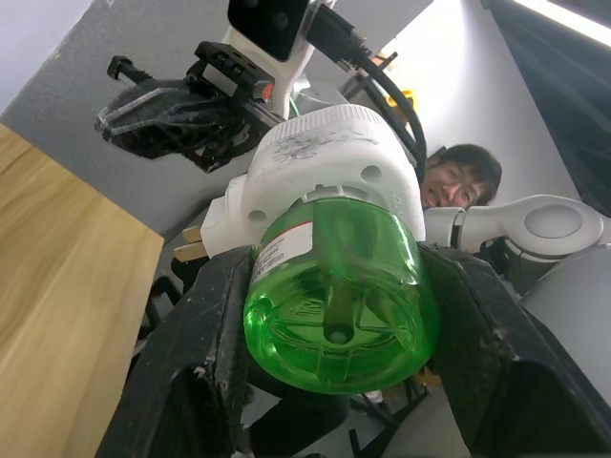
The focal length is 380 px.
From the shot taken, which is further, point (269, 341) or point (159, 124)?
point (159, 124)

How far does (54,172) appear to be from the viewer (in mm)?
488

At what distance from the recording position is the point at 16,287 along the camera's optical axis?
33.9cm

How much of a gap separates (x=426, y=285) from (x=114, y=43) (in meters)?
0.709

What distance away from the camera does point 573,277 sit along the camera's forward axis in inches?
10.66

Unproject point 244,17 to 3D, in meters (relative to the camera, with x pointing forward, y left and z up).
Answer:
(0.176, 0.028, 0.097)

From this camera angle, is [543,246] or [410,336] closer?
[410,336]

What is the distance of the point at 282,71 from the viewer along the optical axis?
0.624 feet

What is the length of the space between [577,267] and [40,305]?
0.450 m

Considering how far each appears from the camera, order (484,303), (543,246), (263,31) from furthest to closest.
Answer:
1. (543,246)
2. (263,31)
3. (484,303)

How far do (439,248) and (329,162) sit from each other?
0.036 m

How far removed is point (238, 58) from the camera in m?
0.185

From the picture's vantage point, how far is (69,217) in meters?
0.453

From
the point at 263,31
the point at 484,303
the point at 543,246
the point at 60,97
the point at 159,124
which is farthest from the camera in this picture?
the point at 60,97

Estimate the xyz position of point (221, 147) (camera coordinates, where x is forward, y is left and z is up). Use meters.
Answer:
(0.192, 0.042, 0.040)

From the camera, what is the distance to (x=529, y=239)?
309mm

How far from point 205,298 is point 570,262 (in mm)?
308

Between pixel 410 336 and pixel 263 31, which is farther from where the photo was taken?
pixel 263 31

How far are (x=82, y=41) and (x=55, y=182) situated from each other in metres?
0.281

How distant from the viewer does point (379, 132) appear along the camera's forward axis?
0.110m

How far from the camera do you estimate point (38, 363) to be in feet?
1.013

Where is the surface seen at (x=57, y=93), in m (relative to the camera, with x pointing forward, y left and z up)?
(0.642, 0.422, 0.226)

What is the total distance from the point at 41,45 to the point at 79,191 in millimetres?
222
